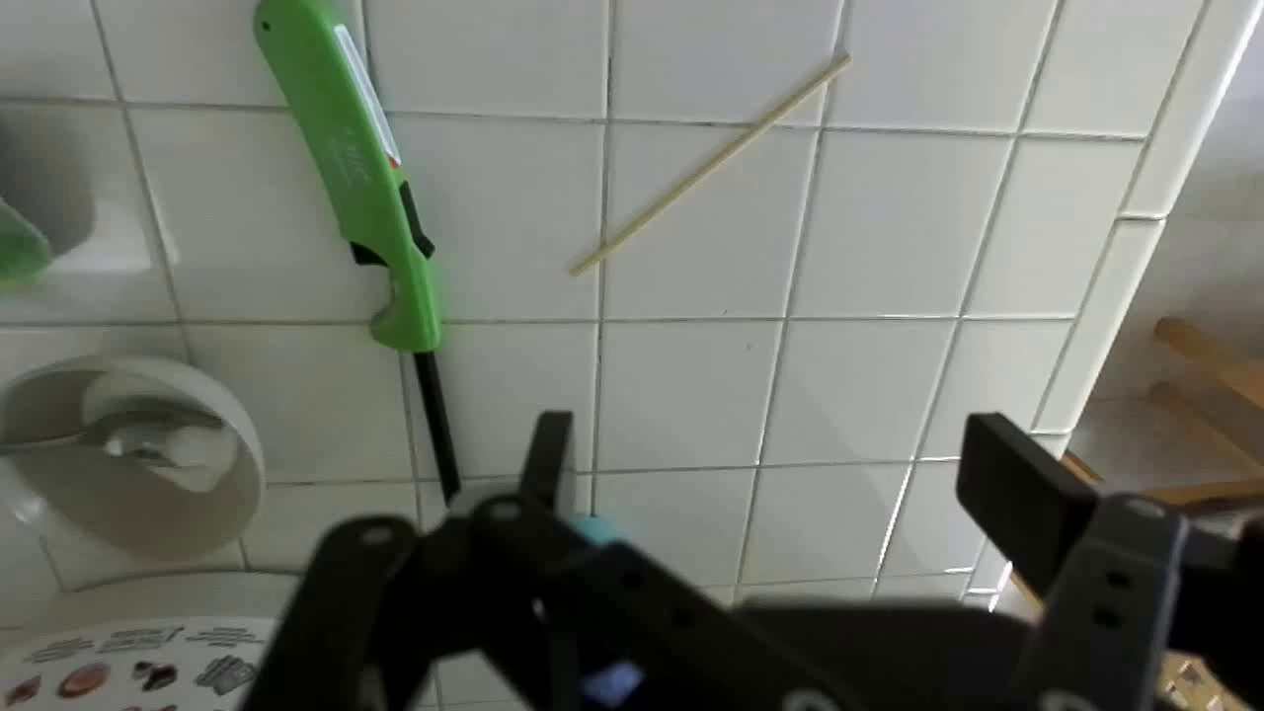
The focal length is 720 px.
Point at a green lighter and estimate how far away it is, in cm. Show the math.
Location: (365, 187)
Endpoints: (352, 253), (420, 226)
Apparent size = √((420 - 352)² + (253 - 226)²) = 73 px
Physical size ≈ 3.7 cm
Depth = focal length × physical size / apparent size = 720 × 3.7 / 73 = 36.5 cm
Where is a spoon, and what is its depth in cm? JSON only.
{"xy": [148, 434], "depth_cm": 38.5}
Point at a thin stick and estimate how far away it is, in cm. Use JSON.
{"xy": [710, 167], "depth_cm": 38.2}
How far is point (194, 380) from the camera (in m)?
0.365
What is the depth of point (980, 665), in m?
0.086
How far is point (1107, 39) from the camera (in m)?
0.376
